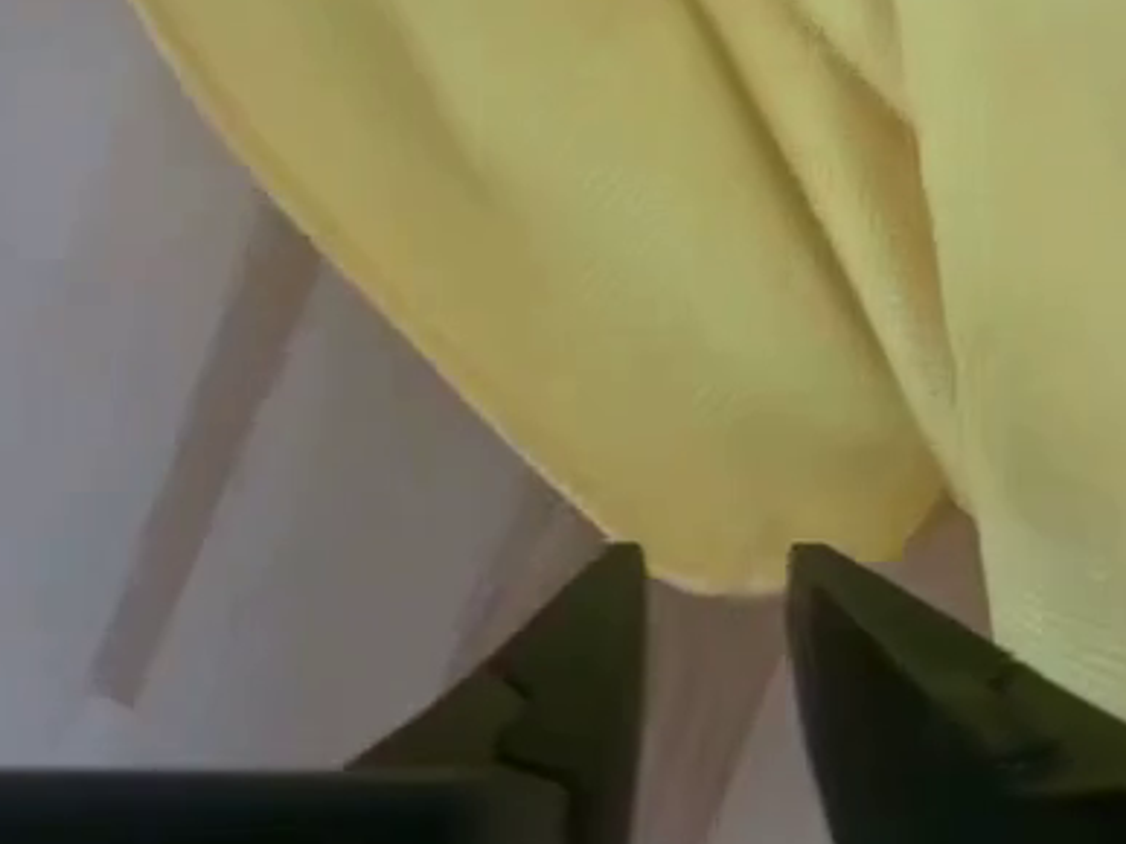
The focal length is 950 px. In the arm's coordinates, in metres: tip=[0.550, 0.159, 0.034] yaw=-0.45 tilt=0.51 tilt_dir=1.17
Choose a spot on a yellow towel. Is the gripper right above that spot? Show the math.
Yellow towel: at (871, 196)
Where the gripper would land: (702, 572)
Offset right in the picture ≈ 0.024 m
Offset up in the picture ≈ 0.054 m
Picture right, in the arm's axes = (cos(yaw), sin(yaw)) = (cos(-0.45), sin(-0.45)) = (0.900, -0.435)
Picture up, in the arm's axes = (-sin(yaw), cos(yaw)) = (0.435, 0.900)
Move = offset right · picture right + offset up · picture up = 0.024 · (0.900, -0.435) + 0.054 · (0.435, 0.900) = (0.045, 0.038) m
Goal = tip + move = (0.550, 0.159) + (0.045, 0.038) = (0.595, 0.197) m
Length of the move = √(0.045² + 0.038²) = 0.059 m
Lined up (within 0.02 m)? 0.059 ≥ 0.02, so no
